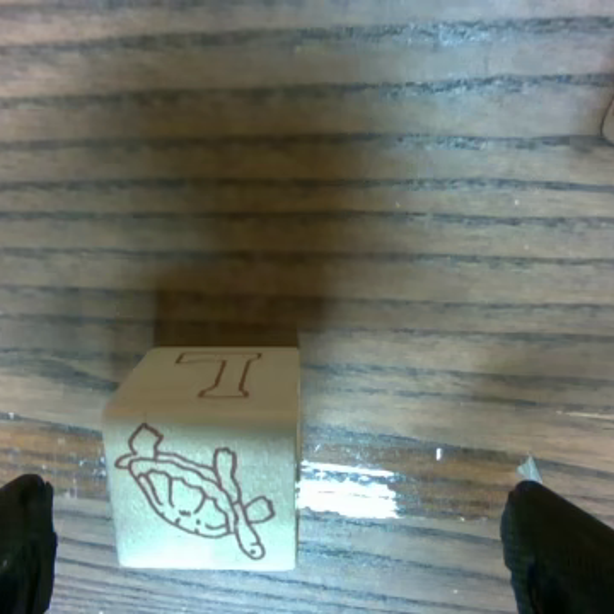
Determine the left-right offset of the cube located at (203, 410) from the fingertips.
1.2cm left
